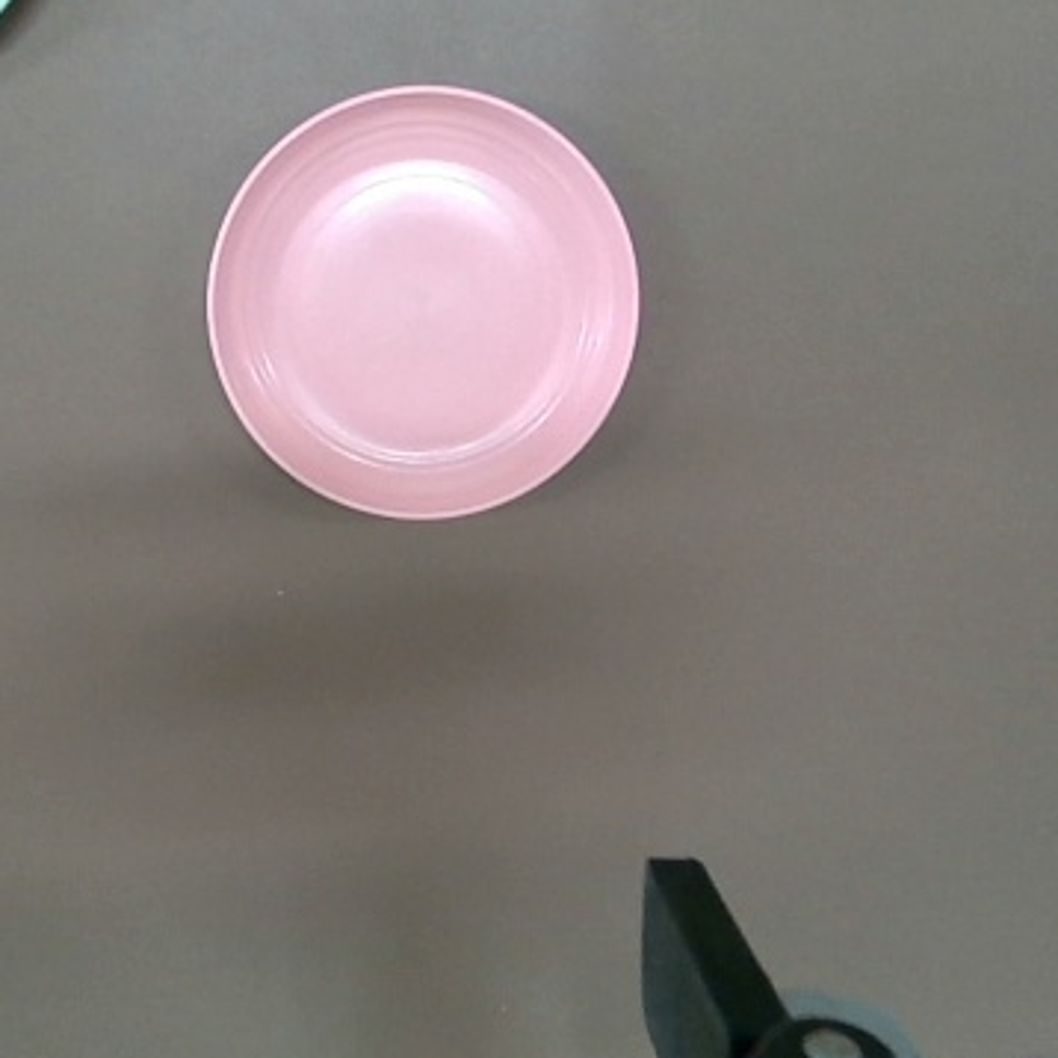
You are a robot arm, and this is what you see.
How wide is the pink plate at [421, 279] from the gripper's point of view?
=> around 19.6 centimetres
How far does the pink plate at [421, 279] lie from the point of view of this shot?
=> around 54.1 centimetres
